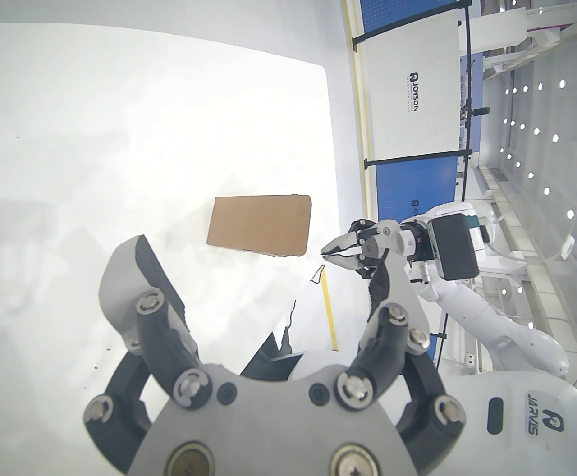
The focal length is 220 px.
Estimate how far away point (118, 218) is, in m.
0.249
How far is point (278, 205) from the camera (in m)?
0.285
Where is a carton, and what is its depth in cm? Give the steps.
Position in the image: (258, 224)
Opposite edges: (256, 252), (262, 195)
Size in pixels = √((262 - 256)² + (252 - 195)²) = 57 px
Real size ≈ 8.0 cm
Distance from the camera = focal length · real size / size in pixels = 220 · 8.0 / 57 = 30.9 cm
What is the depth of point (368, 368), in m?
0.066
